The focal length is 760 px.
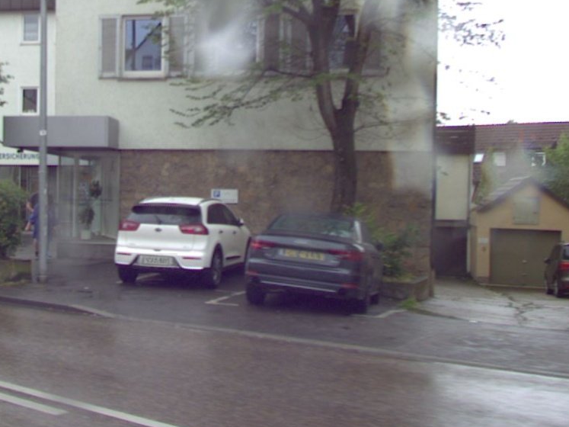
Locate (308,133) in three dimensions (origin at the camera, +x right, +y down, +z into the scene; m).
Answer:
(0.47, -1.75, 17.27)

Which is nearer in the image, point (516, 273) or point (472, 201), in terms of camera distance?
point (516, 273)

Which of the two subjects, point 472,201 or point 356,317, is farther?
point 472,201

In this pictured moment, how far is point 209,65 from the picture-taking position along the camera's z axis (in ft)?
50.7

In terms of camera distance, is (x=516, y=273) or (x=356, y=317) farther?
(x=516, y=273)

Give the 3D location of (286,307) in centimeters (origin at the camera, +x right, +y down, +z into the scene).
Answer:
(0, 125, 1064)

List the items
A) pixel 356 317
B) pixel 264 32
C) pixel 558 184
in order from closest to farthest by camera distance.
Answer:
pixel 356 317
pixel 264 32
pixel 558 184

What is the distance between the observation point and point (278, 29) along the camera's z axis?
56.1ft

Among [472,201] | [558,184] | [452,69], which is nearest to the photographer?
[452,69]

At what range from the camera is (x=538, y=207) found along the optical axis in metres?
30.3

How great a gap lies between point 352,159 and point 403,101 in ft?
7.70

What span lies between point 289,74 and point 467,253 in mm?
17852

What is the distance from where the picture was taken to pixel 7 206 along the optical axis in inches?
502

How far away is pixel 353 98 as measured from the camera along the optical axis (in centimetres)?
1582

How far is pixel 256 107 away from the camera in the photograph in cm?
1727

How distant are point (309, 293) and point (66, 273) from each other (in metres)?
5.77

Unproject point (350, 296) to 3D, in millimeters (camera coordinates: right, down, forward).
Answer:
(849, 1095, 10724)

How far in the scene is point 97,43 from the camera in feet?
56.2

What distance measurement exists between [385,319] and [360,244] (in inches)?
42.9

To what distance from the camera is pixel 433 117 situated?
14.4 metres

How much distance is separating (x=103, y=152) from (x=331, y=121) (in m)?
6.29

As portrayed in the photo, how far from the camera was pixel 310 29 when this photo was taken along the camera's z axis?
15356 millimetres

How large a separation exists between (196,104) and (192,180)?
1.70 m
